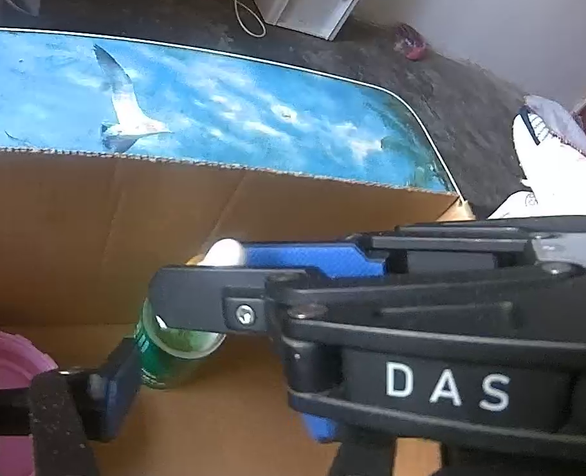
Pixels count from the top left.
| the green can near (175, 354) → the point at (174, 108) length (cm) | 20.2 |
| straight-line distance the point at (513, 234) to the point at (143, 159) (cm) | 11.4 |
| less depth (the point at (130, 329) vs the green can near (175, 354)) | green can near (175, 354) |
